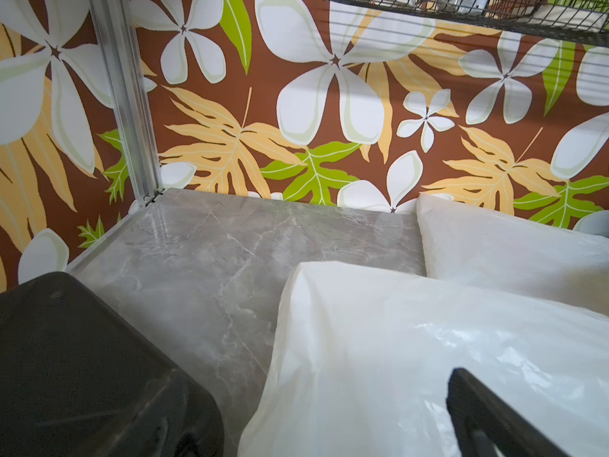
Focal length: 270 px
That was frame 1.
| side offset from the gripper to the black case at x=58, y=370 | Left by 5.8 inches. |
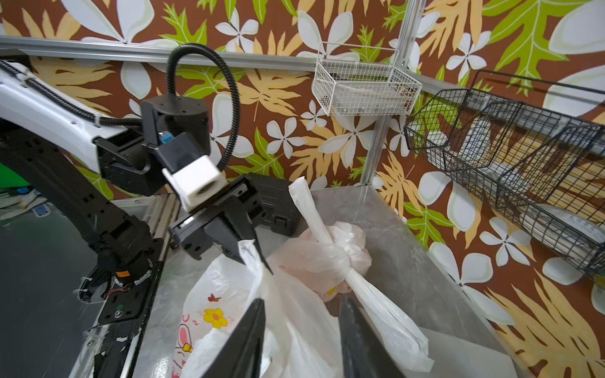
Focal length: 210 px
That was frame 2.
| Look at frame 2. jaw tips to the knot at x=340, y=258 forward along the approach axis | 9.0 inches. |
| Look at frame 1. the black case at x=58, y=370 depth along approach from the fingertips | 1.6 inches. |
